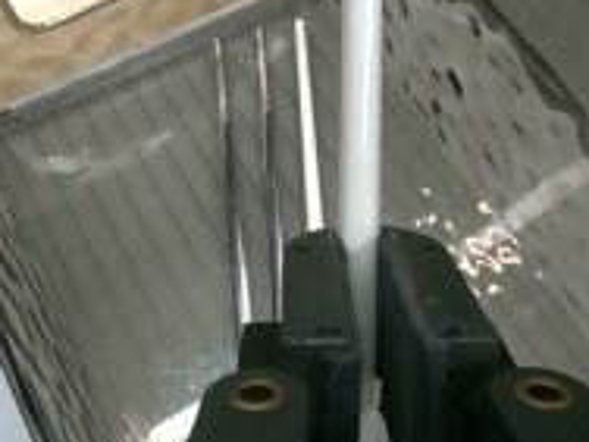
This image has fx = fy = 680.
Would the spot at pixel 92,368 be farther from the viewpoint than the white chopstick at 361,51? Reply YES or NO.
YES.
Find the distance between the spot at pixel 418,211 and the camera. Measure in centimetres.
Approximately 24.3 cm.
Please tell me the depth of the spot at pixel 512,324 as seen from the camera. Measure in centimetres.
22.4 cm.
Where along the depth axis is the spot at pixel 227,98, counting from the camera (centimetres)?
Estimated at 26.3 cm.
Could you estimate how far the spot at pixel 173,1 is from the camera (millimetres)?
Roughly 269 mm from the viewpoint.
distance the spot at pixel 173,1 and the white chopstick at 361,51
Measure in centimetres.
It's about 20.2 cm.
